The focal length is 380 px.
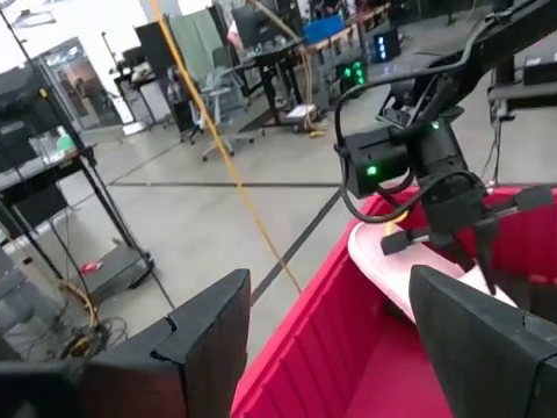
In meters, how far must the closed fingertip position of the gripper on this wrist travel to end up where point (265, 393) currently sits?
0.313

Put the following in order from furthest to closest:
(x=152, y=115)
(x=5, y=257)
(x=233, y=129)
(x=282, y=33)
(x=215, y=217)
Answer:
(x=152, y=115) → (x=233, y=129) → (x=282, y=33) → (x=215, y=217) → (x=5, y=257)

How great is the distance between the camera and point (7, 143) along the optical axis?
2.121m

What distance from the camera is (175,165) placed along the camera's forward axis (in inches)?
190.50

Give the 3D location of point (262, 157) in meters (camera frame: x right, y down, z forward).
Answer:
(-0.168, -0.559, 4.103)

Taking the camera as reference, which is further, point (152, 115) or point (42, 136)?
point (152, 115)

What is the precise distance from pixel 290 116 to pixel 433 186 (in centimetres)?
429.4

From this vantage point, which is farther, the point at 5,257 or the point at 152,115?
the point at 152,115

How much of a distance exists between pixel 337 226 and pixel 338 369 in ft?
6.729

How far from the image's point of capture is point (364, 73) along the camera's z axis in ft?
16.327

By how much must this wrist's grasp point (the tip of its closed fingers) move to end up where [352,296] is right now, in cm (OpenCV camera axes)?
(8.9, 10.3, 41.3)

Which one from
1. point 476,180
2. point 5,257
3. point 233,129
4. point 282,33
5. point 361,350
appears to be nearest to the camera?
point 476,180

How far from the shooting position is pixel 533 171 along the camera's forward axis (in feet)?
7.743

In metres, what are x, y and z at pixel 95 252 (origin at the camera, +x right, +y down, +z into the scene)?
(-1.564, 0.374, 3.261)

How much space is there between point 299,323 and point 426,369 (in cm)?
23.1

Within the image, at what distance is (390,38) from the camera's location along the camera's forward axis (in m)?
5.716

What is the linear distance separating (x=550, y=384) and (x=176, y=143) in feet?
19.376

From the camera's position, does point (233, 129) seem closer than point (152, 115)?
Yes

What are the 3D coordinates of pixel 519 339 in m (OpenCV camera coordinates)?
(0.040, 0.022, 0.060)

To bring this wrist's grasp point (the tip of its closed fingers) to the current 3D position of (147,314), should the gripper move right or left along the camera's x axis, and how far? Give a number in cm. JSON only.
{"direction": "left", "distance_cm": 81.8}

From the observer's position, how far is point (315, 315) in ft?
1.461

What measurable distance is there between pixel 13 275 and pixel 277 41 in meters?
3.551

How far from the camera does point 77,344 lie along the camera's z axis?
2204 mm

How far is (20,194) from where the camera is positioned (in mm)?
2242

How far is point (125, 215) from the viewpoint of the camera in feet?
12.787

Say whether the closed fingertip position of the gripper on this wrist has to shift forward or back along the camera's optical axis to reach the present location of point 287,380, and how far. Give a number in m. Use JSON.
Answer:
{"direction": "forward", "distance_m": 0.294}

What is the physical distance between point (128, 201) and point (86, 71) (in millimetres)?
2776
